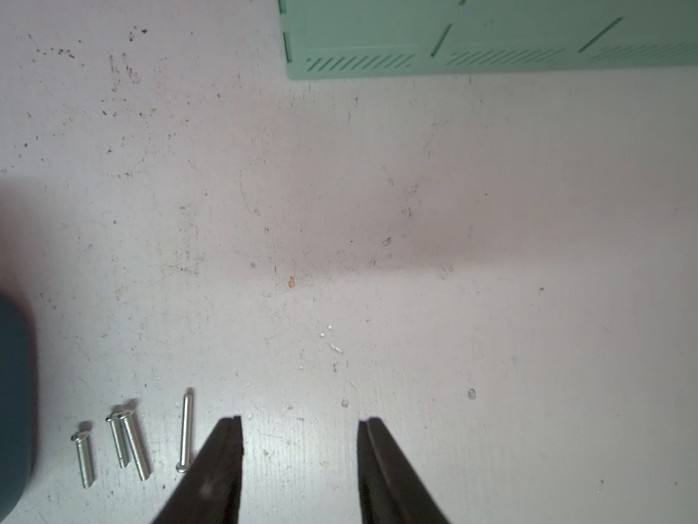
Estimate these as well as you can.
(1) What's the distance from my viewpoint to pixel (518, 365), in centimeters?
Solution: It's 21.0cm away.
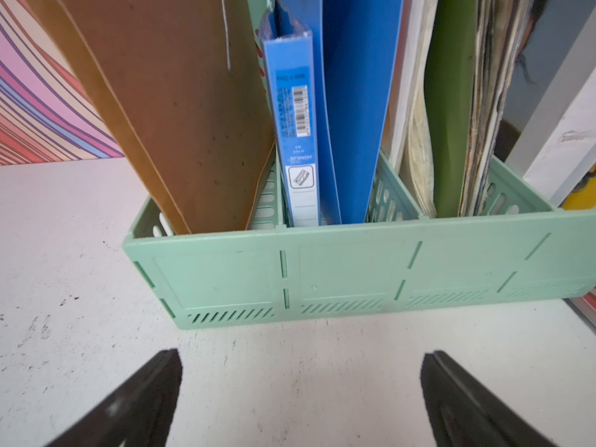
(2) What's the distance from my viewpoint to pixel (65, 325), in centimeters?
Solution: It's 19.7cm away.
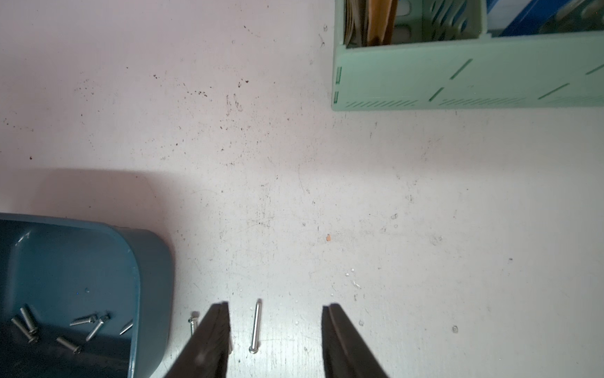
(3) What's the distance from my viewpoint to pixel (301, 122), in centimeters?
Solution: It's 24.7cm away.
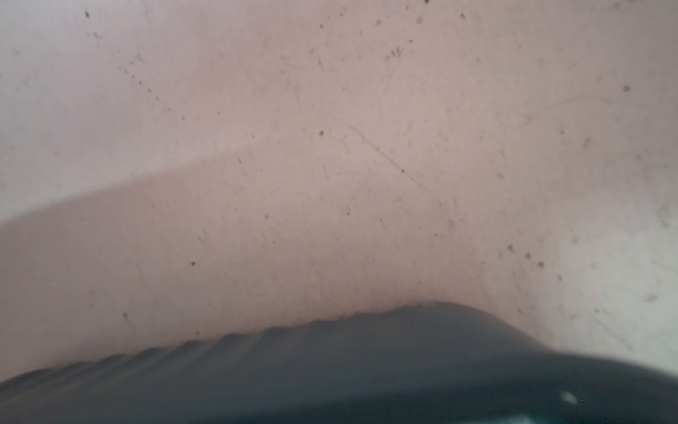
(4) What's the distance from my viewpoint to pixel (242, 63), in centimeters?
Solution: It's 10.4cm away.
